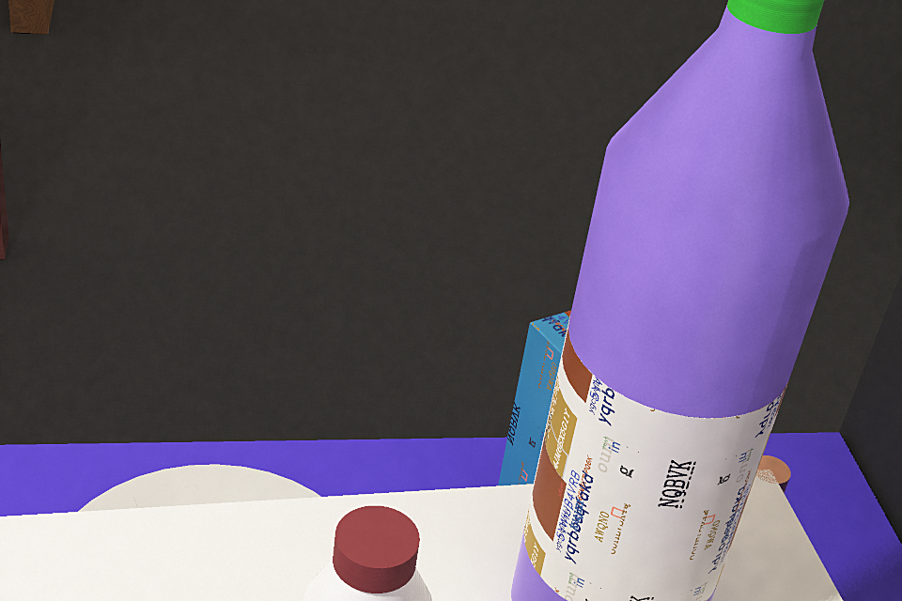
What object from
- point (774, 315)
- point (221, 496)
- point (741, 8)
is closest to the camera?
point (741, 8)

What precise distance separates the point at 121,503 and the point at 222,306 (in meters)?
1.235

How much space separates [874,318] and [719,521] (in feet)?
6.135

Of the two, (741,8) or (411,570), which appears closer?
(741,8)

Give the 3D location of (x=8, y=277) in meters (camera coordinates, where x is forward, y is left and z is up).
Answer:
(2.106, 0.692, 0.036)

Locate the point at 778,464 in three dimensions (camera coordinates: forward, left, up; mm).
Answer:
(713, -173, -87)

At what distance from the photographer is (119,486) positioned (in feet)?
2.953

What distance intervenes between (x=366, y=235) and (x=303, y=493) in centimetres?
142.5

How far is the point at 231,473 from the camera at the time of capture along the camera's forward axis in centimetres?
92.4

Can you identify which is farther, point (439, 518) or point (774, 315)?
point (439, 518)

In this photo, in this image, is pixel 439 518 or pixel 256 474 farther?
pixel 256 474

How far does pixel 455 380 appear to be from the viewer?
2.034m

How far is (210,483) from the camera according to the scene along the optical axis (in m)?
0.917

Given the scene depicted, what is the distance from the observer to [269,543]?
0.626m

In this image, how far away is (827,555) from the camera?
951 millimetres

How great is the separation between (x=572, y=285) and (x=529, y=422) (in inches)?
56.11

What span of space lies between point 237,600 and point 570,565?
0.152 meters

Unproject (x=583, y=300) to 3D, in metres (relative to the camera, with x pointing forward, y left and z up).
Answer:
(0.505, -0.050, 0.000)

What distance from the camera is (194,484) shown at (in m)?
0.914

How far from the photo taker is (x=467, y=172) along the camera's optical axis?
8.295 ft

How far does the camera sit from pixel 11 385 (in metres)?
1.909

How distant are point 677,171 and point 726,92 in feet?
0.099

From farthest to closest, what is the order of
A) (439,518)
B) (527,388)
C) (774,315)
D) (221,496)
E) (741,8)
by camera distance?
(221,496), (527,388), (439,518), (774,315), (741,8)
